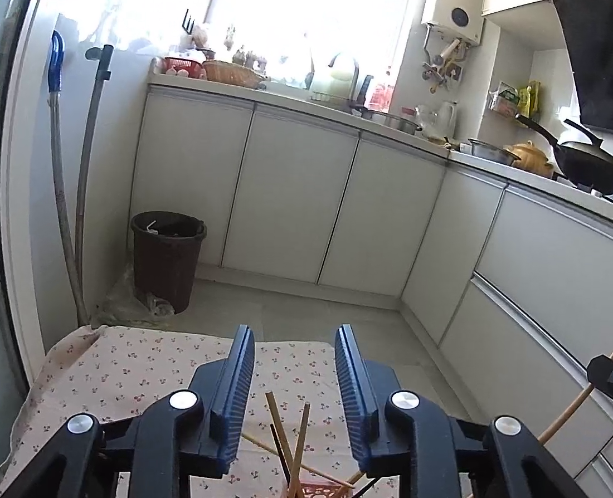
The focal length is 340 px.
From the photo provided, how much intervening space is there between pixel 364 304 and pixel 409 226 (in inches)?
15.75

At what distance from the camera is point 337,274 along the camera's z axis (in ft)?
4.70

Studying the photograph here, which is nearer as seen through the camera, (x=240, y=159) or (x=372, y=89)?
(x=240, y=159)

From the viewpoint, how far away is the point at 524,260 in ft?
2.79

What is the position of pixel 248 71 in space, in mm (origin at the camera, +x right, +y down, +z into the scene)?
(-219, -682, 1179)

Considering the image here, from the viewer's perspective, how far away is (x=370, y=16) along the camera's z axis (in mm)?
1621

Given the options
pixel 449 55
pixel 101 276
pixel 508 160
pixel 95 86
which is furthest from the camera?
pixel 449 55

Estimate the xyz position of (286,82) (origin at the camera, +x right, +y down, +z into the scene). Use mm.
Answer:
(-98, -868, 1640)

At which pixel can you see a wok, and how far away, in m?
(587, 164), 0.809 m

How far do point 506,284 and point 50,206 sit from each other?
1194mm

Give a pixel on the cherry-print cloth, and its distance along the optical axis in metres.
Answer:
(130, 378), 0.481 metres

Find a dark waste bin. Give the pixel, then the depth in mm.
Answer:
(169, 258), 996 mm

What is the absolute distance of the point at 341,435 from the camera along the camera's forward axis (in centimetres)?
49.3

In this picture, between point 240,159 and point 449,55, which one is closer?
point 240,159

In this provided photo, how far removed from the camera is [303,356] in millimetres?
666

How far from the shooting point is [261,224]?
1.30 metres

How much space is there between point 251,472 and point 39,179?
619 millimetres

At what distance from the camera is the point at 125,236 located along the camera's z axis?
46.28 inches

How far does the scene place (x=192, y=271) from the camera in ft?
3.61

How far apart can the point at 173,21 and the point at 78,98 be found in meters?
0.73
